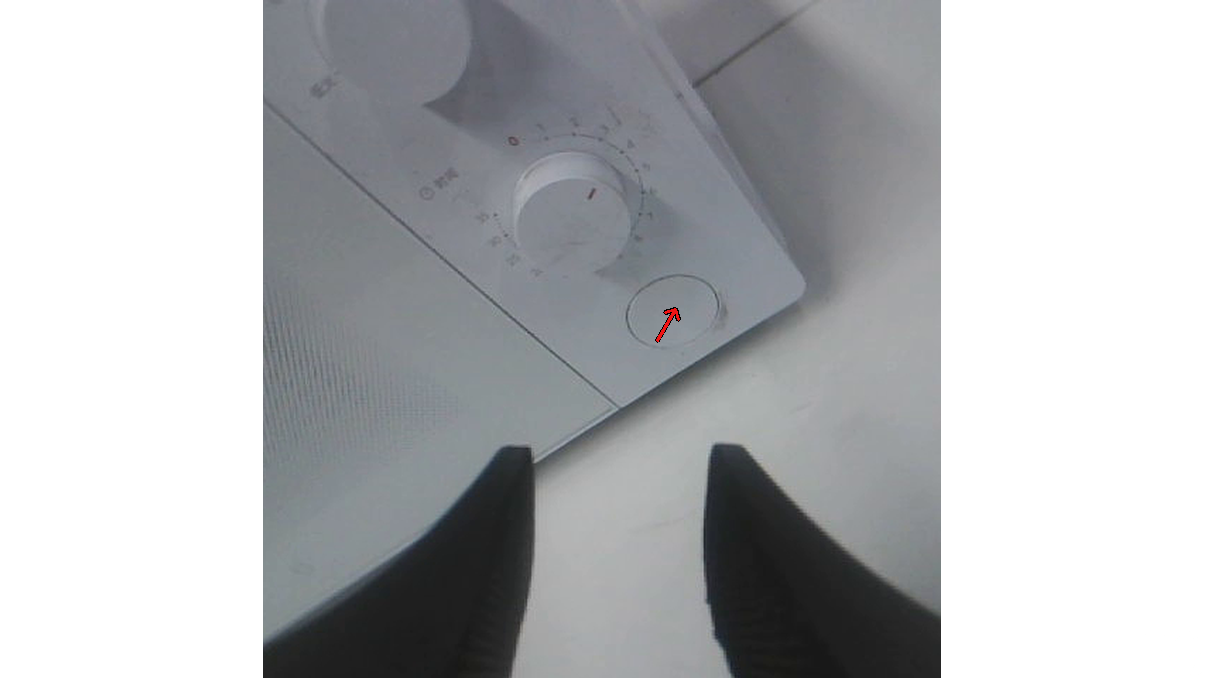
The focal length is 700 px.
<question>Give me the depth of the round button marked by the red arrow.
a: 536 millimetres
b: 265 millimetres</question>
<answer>b</answer>
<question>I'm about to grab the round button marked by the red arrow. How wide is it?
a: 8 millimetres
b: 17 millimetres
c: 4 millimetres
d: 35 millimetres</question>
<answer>d</answer>
